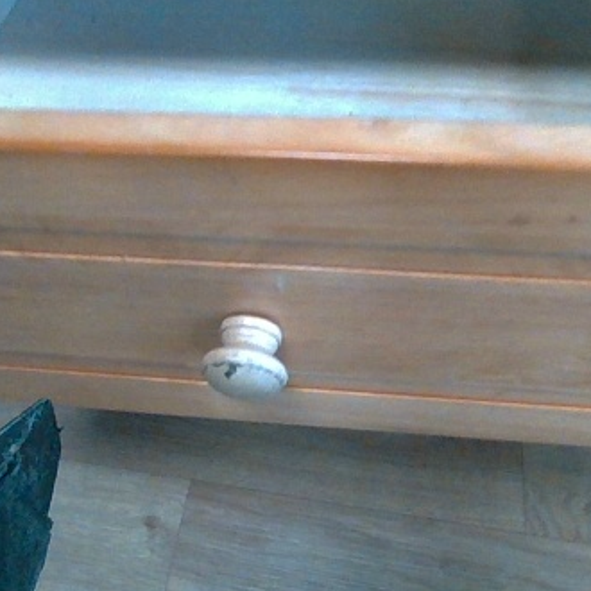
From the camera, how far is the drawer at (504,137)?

I'd estimate 0.153 m.

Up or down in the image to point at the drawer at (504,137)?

That's a move up.

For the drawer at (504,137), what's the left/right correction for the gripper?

Approximately 0.040 m to the right.

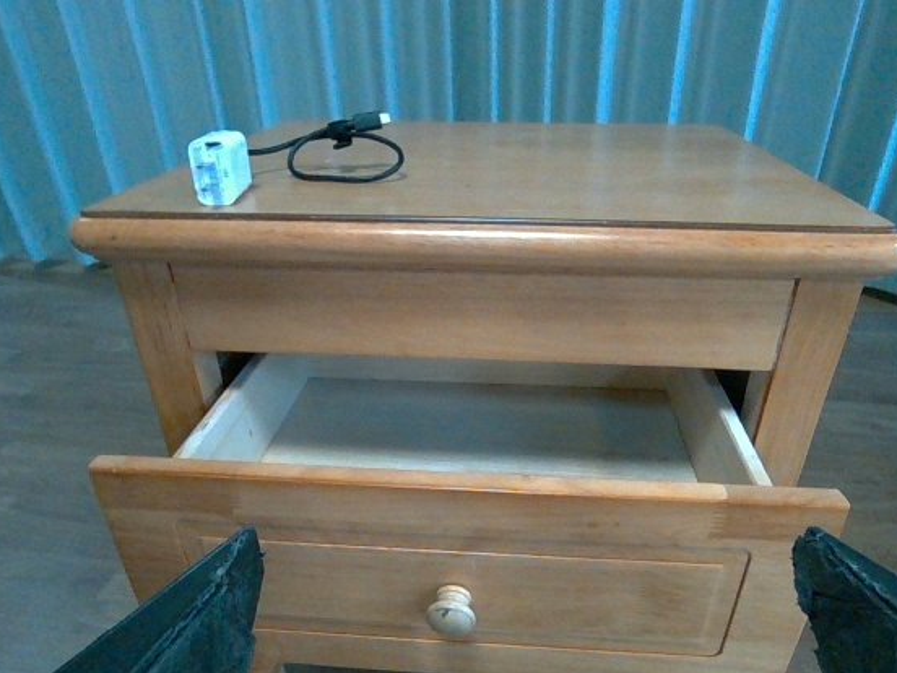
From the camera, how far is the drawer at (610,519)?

I'd estimate 0.308 m.

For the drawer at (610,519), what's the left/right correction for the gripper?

Approximately 0.061 m to the right.

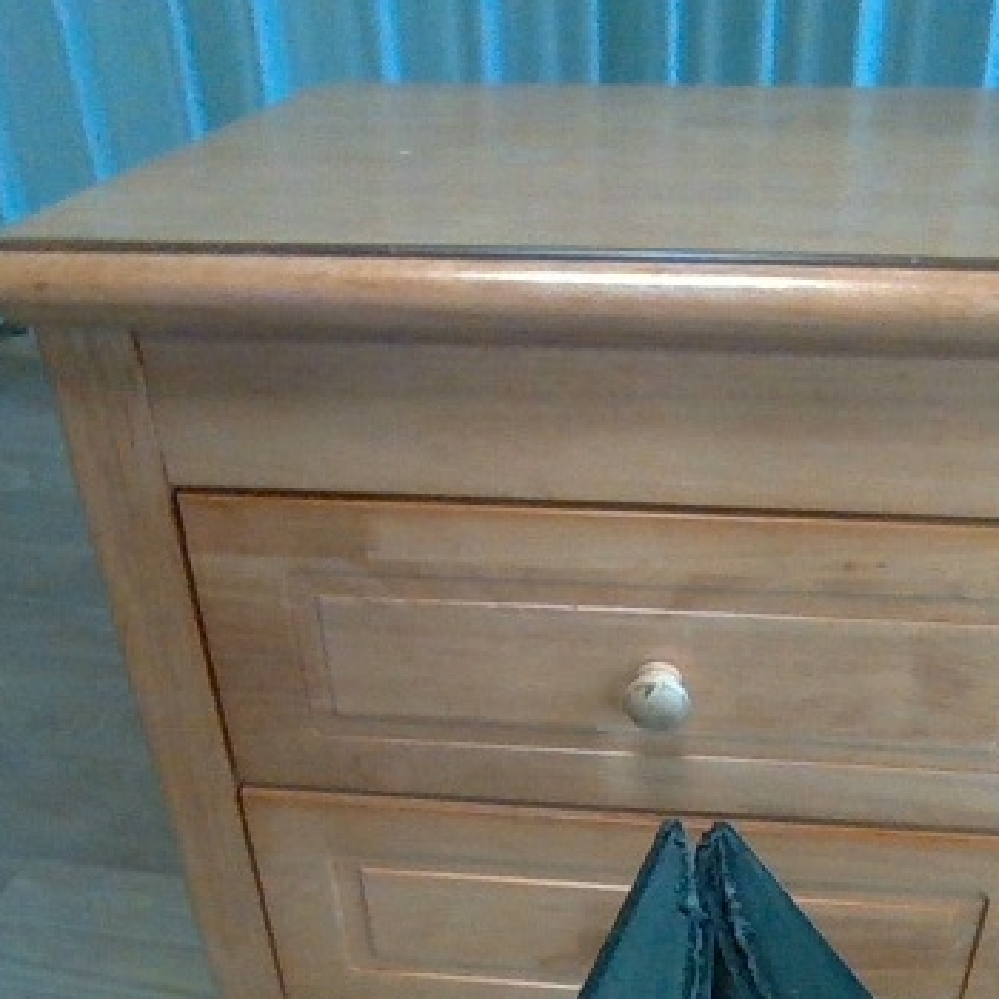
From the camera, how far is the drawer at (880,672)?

I'd estimate 0.438 m.

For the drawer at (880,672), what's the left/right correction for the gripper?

Approximately 0.109 m to the right.

